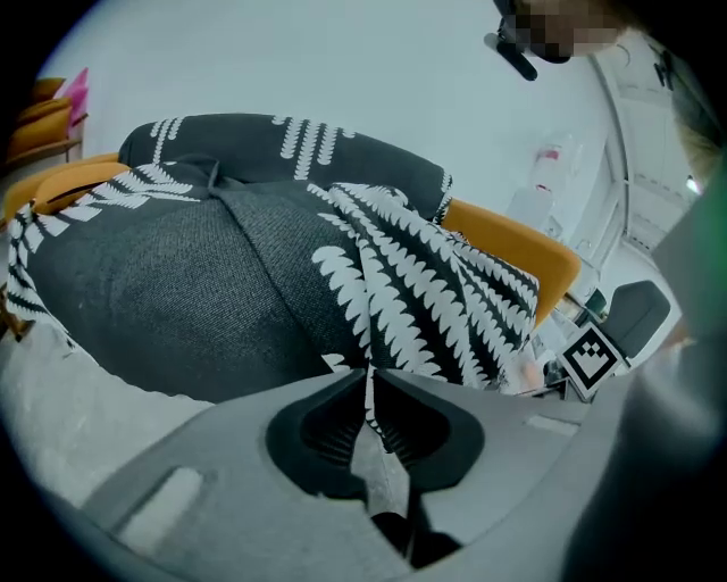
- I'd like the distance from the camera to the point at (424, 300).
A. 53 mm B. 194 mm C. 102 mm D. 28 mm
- B.
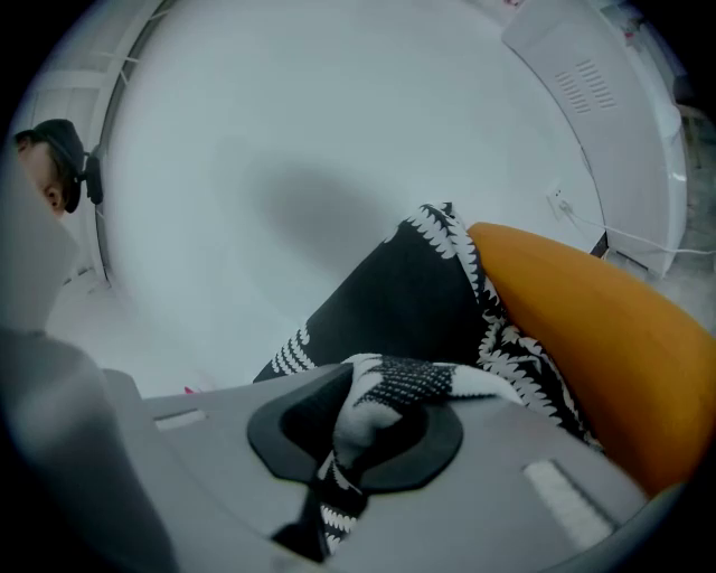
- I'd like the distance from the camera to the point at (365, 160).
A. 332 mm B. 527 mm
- A.
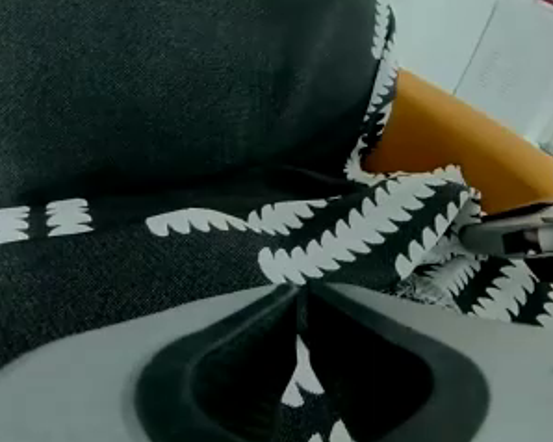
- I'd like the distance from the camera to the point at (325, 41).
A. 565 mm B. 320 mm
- B.
